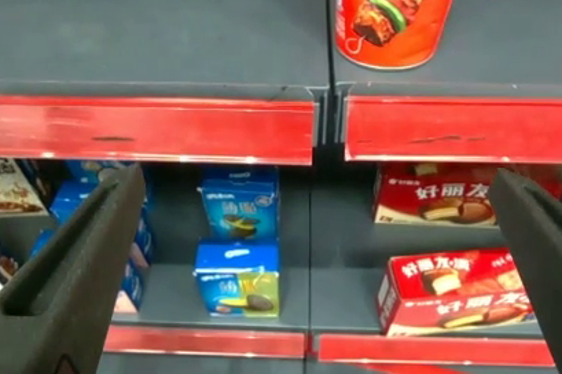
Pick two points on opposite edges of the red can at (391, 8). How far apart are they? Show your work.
Real span ~ 6.4 cm
Edge pixels: (337, 8), (450, 8)
Span in pixels = 450 - 337 = 113 px
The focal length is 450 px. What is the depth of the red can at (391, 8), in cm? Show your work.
Depth = focal length * real span / span in pixels = 450 * 6.4 / 113 = 25.5 cm
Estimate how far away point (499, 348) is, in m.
0.59
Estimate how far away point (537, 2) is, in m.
0.32
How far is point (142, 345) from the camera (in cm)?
61.4
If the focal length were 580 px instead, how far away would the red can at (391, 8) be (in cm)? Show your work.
Depth = focal length * real span / span in pixels = 580 * 6.4 / 113 = 32.8 cm
